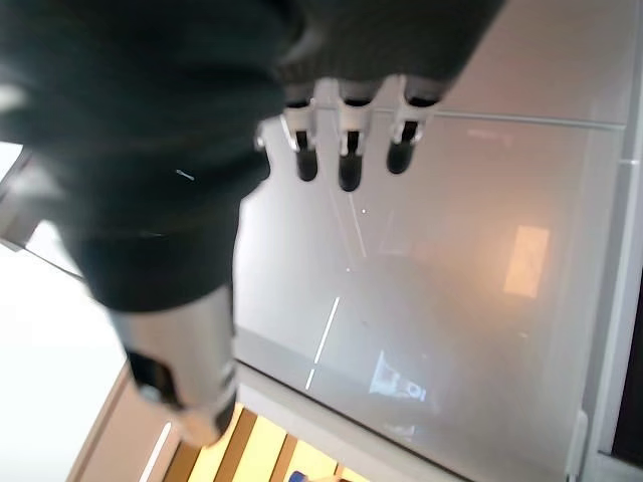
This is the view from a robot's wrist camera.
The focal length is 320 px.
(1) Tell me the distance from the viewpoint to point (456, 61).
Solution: 0.071 metres
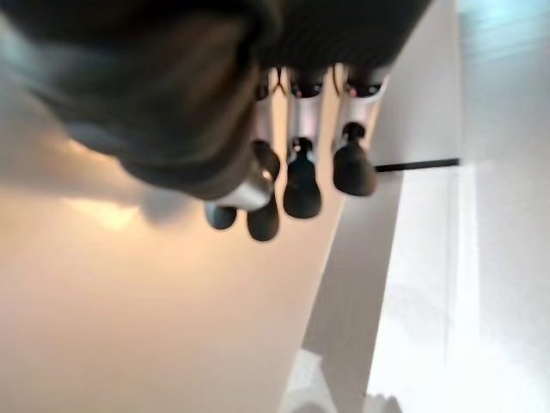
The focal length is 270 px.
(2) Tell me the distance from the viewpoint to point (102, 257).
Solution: 0.149 metres
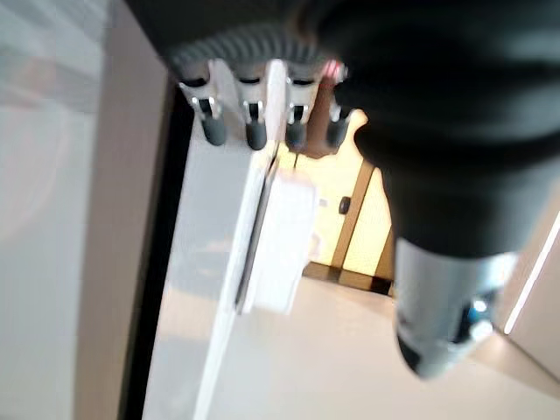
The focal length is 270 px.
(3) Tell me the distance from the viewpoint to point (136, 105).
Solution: 0.146 metres
